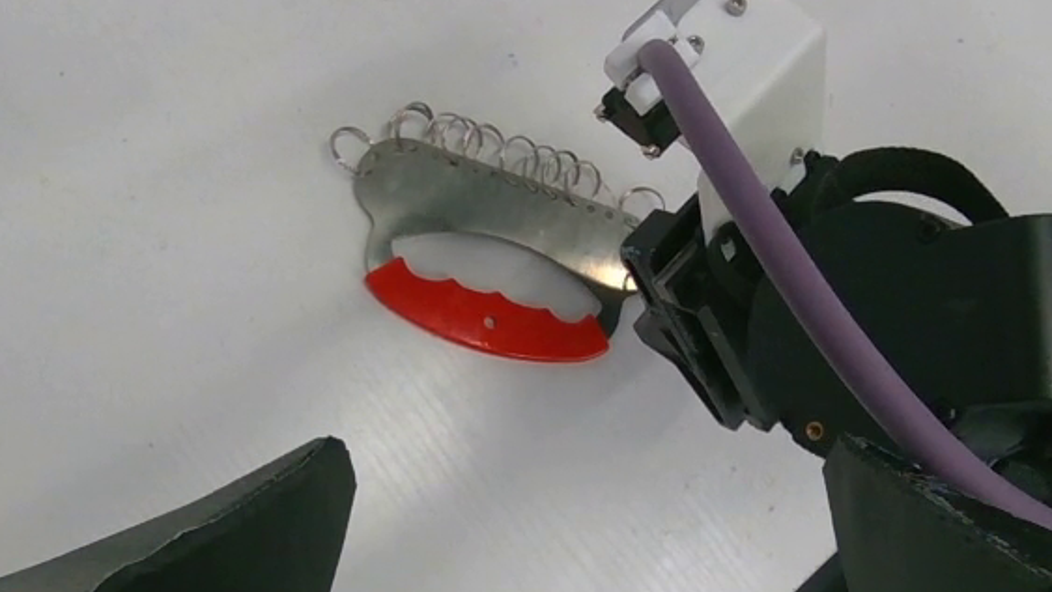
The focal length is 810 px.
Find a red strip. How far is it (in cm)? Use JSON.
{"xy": [477, 320], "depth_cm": 37.7}
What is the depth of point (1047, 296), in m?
0.152
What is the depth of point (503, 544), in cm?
37.1
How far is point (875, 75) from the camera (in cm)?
47.8
